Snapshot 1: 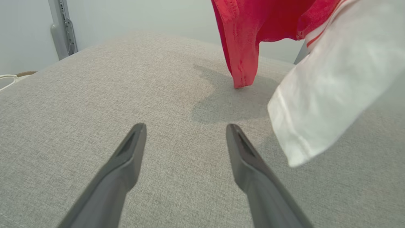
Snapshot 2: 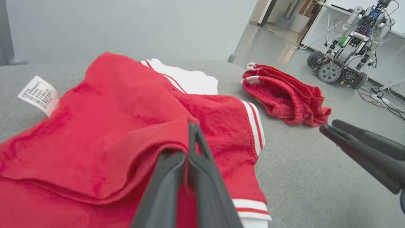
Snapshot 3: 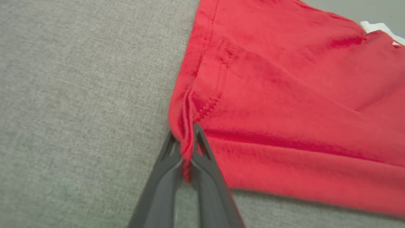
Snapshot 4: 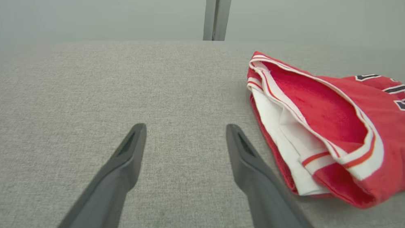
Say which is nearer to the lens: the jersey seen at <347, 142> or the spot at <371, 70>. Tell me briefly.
Should be the jersey seen at <347, 142>.
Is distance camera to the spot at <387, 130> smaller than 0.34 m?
yes
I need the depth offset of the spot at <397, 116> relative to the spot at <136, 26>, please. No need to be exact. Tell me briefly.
Close to -0.44 m.
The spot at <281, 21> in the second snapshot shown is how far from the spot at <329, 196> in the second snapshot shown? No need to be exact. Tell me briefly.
About 4.58 m apart.
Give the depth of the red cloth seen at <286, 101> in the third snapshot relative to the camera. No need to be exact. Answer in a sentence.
That's 0.15 m.
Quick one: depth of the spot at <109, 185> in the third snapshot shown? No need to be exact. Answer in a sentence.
It's roughly 0.09 m from the lens.
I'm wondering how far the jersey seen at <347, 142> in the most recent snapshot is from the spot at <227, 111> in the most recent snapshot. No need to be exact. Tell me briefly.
0.11 m
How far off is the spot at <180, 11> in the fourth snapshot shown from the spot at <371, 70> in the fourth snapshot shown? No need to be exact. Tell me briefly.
Approximately 0.52 m.
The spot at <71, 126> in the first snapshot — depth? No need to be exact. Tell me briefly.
Estimated at 0.21 m.
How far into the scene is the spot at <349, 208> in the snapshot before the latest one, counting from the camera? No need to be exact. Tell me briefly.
Depth: 0.13 m.
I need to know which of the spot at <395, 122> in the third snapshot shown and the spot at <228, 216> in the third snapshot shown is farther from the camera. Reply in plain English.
The spot at <395, 122> in the third snapshot shown, by depth.
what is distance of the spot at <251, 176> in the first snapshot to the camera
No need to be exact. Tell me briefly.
Around 0.08 m.
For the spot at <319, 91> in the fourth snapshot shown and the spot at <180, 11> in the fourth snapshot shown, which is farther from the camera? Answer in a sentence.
The more distant is the spot at <180, 11> in the fourth snapshot shown.
